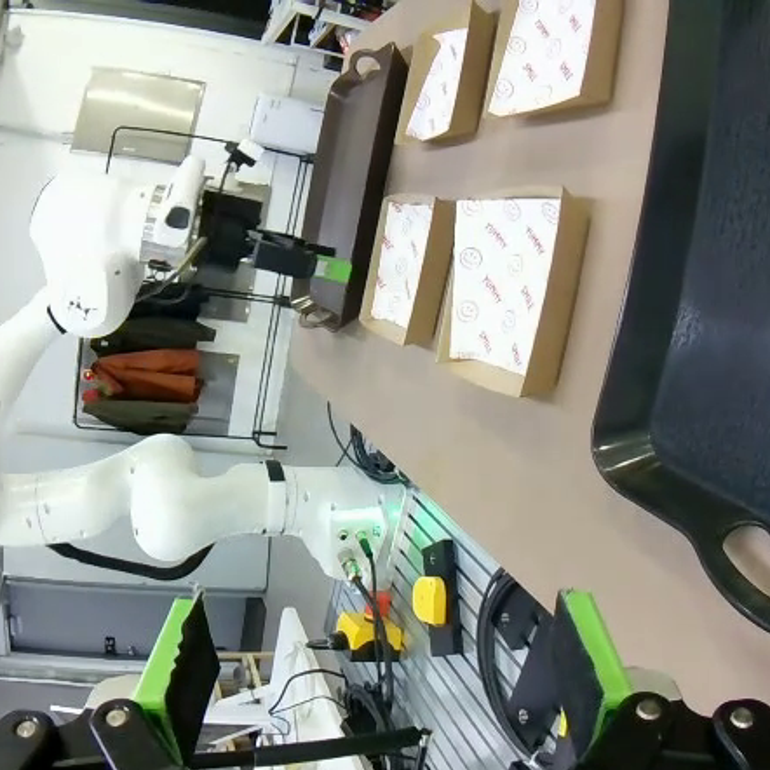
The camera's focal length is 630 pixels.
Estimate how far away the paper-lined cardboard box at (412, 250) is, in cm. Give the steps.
Actual span ≈ 14.9 cm
Edge pixels: (394, 341), (424, 196)
Apparent span = √((424 - 394)² + (341 - 196)²) = 148 px
Distance = focal length × actual span / apparent span = 630 × 14.9 / 148 = 63.4 cm
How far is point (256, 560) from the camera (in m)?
4.65
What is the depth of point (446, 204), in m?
0.55
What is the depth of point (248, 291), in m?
4.20
